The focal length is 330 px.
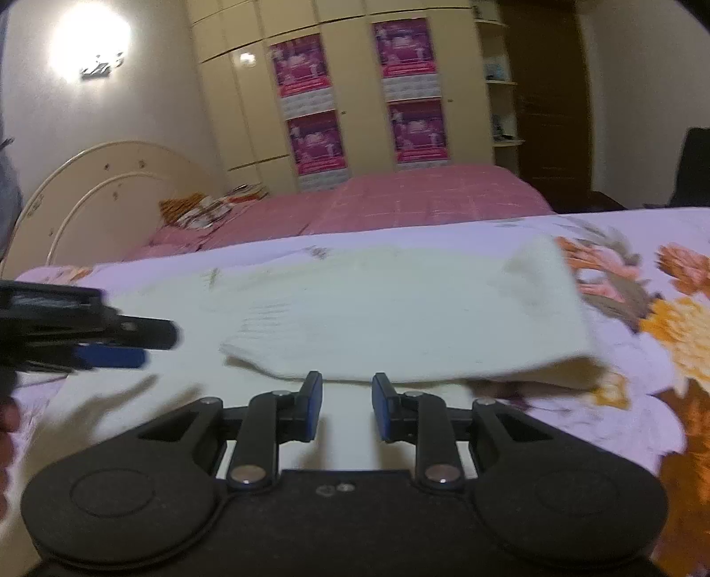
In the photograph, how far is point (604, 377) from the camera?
16.1cm

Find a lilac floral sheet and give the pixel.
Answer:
(644, 275)

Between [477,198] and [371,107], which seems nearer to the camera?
[477,198]

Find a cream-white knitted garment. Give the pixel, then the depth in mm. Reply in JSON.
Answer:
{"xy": [400, 311], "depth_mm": 259}

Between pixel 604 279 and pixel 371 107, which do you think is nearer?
pixel 604 279

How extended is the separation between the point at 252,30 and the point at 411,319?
8.596 ft

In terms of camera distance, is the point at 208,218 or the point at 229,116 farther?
the point at 229,116

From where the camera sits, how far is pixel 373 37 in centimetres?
172.2

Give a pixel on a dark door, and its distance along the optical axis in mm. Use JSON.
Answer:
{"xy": [550, 102], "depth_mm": 2080}

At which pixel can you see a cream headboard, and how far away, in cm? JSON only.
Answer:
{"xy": [102, 187], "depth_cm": 121.4}

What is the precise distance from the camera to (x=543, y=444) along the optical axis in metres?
0.061

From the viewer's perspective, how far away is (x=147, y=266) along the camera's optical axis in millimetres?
477

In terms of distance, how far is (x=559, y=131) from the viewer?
7.247 feet

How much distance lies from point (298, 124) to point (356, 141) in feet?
1.476

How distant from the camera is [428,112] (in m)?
2.003

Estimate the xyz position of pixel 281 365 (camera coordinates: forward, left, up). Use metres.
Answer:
(0.233, 0.048, -0.045)

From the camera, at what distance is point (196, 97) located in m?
1.955

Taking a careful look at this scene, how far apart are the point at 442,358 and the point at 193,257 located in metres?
0.403

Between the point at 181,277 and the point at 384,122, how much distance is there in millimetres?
2155

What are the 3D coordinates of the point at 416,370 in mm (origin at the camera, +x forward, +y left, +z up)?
(206, -44, -43)

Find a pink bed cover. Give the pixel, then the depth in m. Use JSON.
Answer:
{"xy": [400, 200], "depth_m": 1.350}

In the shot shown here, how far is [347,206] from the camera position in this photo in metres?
1.375
